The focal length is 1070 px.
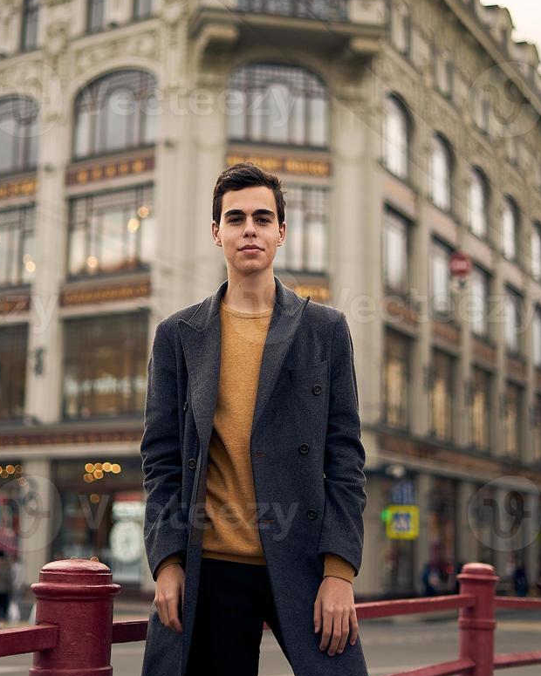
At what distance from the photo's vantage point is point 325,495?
9.96ft

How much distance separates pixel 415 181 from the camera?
3257cm

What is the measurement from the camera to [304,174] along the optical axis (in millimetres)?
28754

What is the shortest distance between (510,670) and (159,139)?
18.9 metres

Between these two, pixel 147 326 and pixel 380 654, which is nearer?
pixel 380 654

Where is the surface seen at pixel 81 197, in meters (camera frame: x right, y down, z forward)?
(-5.30, -3.94, 29.76)

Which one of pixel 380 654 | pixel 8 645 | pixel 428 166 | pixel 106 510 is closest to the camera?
pixel 8 645

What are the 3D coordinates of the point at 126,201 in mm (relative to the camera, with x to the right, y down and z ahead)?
(-3946, -3720, 28994)

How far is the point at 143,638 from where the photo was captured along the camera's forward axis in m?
3.24

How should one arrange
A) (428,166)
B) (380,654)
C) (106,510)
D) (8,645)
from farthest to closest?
(428,166), (106,510), (380,654), (8,645)

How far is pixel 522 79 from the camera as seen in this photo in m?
41.6

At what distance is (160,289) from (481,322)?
47.5ft

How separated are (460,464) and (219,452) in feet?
105

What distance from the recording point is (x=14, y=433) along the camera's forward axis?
29.3 m

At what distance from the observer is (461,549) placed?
3399cm

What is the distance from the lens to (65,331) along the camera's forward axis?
2955 cm

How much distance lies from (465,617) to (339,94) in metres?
24.9

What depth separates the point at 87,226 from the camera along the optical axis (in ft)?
97.1

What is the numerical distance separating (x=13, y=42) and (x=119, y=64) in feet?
14.4

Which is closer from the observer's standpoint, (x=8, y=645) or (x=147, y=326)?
(x=8, y=645)

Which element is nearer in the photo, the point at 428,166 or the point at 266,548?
the point at 266,548

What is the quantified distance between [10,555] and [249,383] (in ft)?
80.6

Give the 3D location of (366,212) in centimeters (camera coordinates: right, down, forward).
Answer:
(262, -344, 2922)
